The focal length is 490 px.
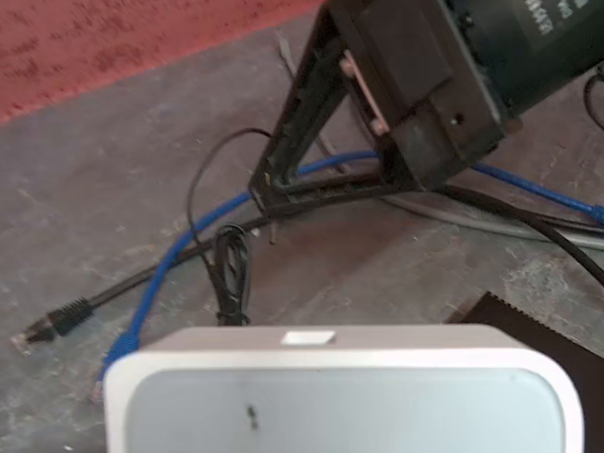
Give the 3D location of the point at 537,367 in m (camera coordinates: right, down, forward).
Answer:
(0.035, 0.020, 0.069)

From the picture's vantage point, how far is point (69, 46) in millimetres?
538

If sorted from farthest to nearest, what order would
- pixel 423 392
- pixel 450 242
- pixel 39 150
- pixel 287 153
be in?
pixel 39 150, pixel 450 242, pixel 287 153, pixel 423 392

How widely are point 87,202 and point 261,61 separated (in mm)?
247

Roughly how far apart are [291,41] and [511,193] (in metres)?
0.327

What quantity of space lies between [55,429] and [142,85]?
36.1 cm

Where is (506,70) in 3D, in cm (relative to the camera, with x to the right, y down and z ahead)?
(6.1, -4.2, 14.9)

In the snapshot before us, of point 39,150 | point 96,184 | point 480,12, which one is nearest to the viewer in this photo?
point 480,12

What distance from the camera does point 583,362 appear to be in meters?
0.223

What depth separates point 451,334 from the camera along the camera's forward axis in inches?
3.24

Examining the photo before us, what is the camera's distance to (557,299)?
0.287 metres

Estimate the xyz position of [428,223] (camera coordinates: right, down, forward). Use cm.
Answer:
(9.1, -0.1, 34.9)

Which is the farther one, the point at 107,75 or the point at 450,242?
the point at 107,75

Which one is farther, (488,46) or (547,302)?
(547,302)

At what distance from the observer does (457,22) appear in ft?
0.486

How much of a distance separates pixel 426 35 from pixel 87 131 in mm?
409

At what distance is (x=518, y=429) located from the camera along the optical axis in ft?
0.223

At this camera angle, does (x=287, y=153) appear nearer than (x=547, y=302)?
Yes

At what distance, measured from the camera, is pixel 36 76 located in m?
0.533

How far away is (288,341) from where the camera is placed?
8.1 centimetres

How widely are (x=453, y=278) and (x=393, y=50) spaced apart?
19.9 cm

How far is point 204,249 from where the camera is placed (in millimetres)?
345

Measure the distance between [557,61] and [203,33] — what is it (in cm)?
52.5
